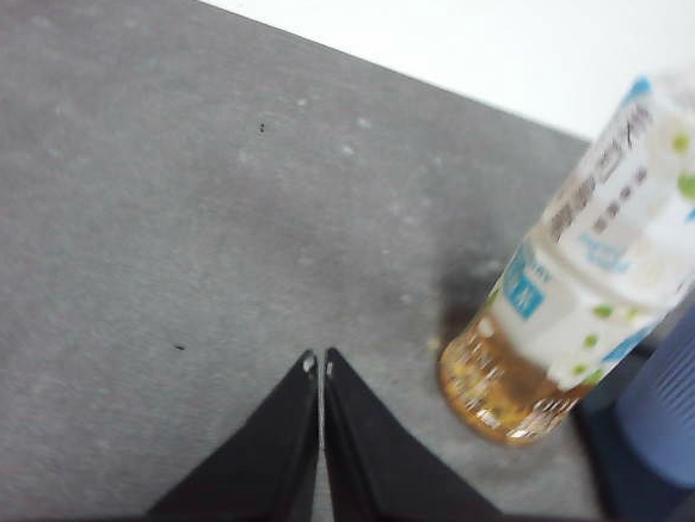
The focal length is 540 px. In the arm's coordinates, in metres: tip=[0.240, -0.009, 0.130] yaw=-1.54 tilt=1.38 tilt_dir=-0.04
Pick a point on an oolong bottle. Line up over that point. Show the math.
Oolong bottle: at (582, 295)
Spot straight below the gripper: below the image
Gap right in the image ≈ 0.112 m
Gap up in the image ≈ 0.083 m
Image right, in the arm's axes = (cos(yaw), sin(yaw)) = (cos(-1.54), sin(-1.54)) = (0.031, -1.000)
Image up, in the arm's axes = (-sin(yaw), cos(yaw)) = (1.000, 0.031)
Move = gap right × image right + gap up × image up = 0.112 × (0.031, -1.000) + 0.083 × (1.000, 0.031) = (0.086, -0.109) m
New position = tip + move = (0.240, -0.009) + (0.086, -0.109) = (0.326, -0.118) m
Length of the move = √(0.086² + (-0.109)²) = 0.139 m
Lined up before the move (within 0.02 m)? 0.139 ≥ 0.02, so no
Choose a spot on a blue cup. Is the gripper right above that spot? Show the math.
Blue cup: at (665, 409)
Spot straight below the gripper: below the image
Gap right in the image ≈ 0.207 m
Gap up in the image ≈ 0.100 m
Image right, in the arm's axes = (cos(yaw), sin(yaw)) = (cos(-1.54), sin(-1.54)) = (0.031, -1.000)
Image up, in the arm's axes = (-sin(yaw), cos(yaw)) = (1.000, 0.031)
Move = gap right × image right + gap up × image up = 0.207 × (0.031, -1.000) + 0.100 × (1.000, 0.031) = (0.106, -0.204) m
New position = tip + move = (0.240, -0.009) + (0.106, -0.204) = (0.346, -0.213) m
Length of the move = √(0.106² + (-0.204)²) = 0.230 m
Lined up (within 0.02 m)? 0.230 ≥ 0.02, so no
